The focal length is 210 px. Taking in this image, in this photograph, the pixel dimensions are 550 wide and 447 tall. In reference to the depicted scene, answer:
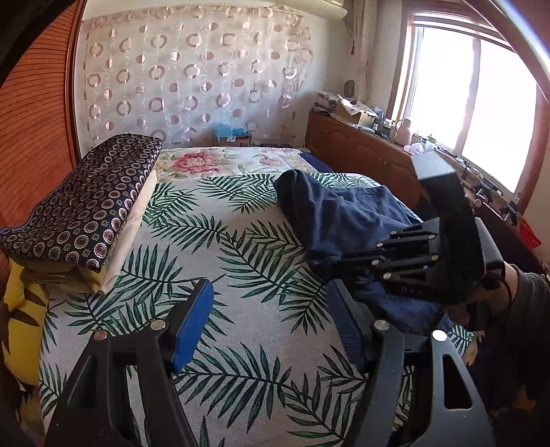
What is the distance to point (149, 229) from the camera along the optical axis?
262mm

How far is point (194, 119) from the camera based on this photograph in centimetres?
170.2

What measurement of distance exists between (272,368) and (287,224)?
0.203 meters

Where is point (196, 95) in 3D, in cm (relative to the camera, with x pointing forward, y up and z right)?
(156.5, 122.7, -65.8)

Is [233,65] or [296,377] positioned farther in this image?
[233,65]

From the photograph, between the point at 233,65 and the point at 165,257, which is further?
the point at 233,65

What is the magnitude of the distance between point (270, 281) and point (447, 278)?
177 millimetres

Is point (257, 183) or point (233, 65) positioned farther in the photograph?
point (233, 65)

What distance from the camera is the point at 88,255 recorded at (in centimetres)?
13.5

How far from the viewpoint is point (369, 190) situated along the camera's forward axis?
0.413 meters

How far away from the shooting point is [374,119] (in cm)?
156.8

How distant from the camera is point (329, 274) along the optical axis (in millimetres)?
229

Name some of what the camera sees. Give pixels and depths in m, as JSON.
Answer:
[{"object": "white bedspread", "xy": [241, 275], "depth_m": 0.229}]

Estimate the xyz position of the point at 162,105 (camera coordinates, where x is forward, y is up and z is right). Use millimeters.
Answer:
(1500, 1133, -965)

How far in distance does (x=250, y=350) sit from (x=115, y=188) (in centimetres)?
23.0

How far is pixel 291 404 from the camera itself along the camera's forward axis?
129 mm

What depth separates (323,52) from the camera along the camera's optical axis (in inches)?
62.33

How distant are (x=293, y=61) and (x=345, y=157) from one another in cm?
111.0
